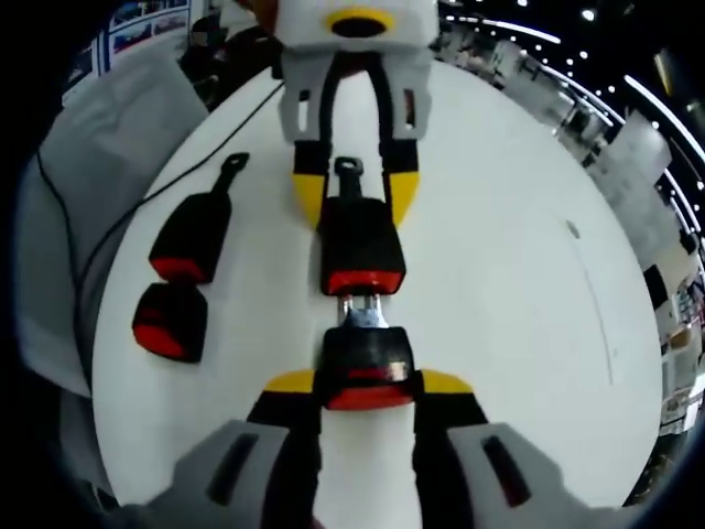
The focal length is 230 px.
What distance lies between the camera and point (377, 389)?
105 mm

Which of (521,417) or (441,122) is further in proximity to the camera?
(441,122)

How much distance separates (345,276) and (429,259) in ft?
0.269

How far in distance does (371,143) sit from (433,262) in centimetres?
17.3

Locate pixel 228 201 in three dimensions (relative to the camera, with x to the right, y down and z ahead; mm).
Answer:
(-104, -54, 157)

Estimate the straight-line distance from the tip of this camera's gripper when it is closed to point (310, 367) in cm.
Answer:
3.5

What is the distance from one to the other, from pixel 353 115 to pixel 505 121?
520 millimetres

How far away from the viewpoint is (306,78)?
10.0 centimetres

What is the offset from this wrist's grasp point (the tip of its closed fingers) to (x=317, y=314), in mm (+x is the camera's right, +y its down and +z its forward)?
(-32, -33, 22)

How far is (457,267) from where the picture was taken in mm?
185

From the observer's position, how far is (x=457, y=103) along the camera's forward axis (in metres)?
0.458

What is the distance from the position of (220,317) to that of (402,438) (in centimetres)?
14.1

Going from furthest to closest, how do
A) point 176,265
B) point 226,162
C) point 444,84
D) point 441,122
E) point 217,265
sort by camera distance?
point 444,84 → point 441,122 → point 226,162 → point 217,265 → point 176,265

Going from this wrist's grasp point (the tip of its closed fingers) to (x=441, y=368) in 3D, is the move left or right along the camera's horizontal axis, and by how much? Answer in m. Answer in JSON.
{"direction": "right", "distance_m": 0.051}

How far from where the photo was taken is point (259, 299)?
0.146 meters

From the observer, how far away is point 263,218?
17.8 cm

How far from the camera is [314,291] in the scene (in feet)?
0.509

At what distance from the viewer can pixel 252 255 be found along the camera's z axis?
0.526 ft

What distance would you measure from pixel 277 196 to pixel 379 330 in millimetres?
146

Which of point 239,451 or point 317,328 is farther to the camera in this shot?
point 317,328

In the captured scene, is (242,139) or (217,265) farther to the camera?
(242,139)

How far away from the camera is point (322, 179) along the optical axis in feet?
0.459

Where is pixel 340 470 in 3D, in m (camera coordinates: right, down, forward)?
(-0.012, 0.120, 0.101)

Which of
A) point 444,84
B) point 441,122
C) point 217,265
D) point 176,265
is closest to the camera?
point 176,265

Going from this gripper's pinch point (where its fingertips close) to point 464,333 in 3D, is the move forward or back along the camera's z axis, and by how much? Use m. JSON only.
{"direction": "forward", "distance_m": 0.031}

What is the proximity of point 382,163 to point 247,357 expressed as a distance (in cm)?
15.3

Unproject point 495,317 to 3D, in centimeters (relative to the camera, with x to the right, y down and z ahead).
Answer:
(11.1, 4.0, 16.6)
